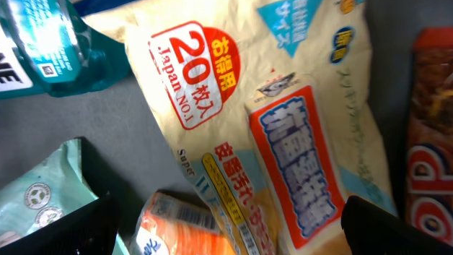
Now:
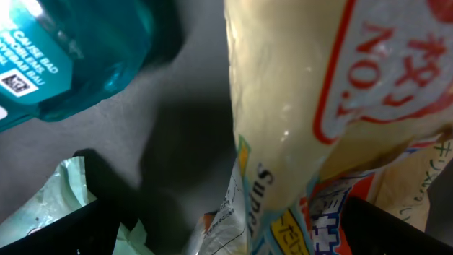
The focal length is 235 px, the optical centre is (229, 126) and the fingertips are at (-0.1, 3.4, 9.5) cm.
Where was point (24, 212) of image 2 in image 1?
[31, 172]
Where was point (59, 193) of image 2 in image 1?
[58, 161]
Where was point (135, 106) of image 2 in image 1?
[109, 104]
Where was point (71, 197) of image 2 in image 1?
[67, 165]
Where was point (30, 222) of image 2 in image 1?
[34, 178]
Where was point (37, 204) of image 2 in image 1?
[42, 167]
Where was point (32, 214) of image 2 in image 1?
[36, 173]
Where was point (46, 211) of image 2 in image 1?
[47, 172]
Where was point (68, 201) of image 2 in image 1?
[64, 167]
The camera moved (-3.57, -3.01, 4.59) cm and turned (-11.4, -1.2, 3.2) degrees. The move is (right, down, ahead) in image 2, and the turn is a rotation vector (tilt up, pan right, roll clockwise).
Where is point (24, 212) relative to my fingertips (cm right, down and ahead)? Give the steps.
In image 1: (31, 172)
Lens distortion: small
Without the rotation = (31, 172) rotated by (11.4, 1.2, -3.2) degrees = (45, 135)
Shift in y = 135 − 212 = -77 px
Pixels from centre = 135 − 126 = 9 px
Depth = (focal length × move down − pixels from centre × move ahead) ÷ shift = (235 × (-3.01) − 9 × 4.59) ÷ (-77) = (-707.35 − 41.31) ÷ (-77) = -748.66 ÷ (-77) = 9.7 cm
Right of the camera = (x − centre x) × depth ÷ focal length = (24 − 229) × 9.7 ÷ 235 = -8.5 cm
Down from the camera = (y − centre y) × depth ÷ focal length = (212 − 126) × 9.7 ÷ 235 = 3.5 cm
Offset = (right, down, depth) − fingertips = (-8.5, 3.5, 9.7) − (-0.1, 3.4, 9.5) = (-8.4, 0.1, 0.2) cm
Is that point where the fingertips would close? no
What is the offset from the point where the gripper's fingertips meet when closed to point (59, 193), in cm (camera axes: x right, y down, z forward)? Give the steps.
In image 1: (58, 161)
Lens distortion: small
Without the rotation = (58, 161) rotated by (11.4, 1.2, -3.2) degrees = (68, 123)
Shift in y = 123 − 193 = -70 px
Pixels from centre = 123 − 126 = -3 px
Depth = (focal length × move down − pixels from centre × move ahead) ÷ shift = (235 × (-3.01) − (-3) × 4.59) ÷ (-70) = (-707.35 − (-13.77)) ÷ (-70) = -693.58 ÷ (-70) = 9.9 cm
Right of the camera ≈ -7.3 cm
Down from the camera ≈ 2.9 cm
Offset = (right, down, depth) − fingertips = (-7.3, 2.9, 9.9) − (-0.1, 3.4, 9.5) = (-7.2, -0.5, 0.4) cm
Is that point where the fingertips would close? no
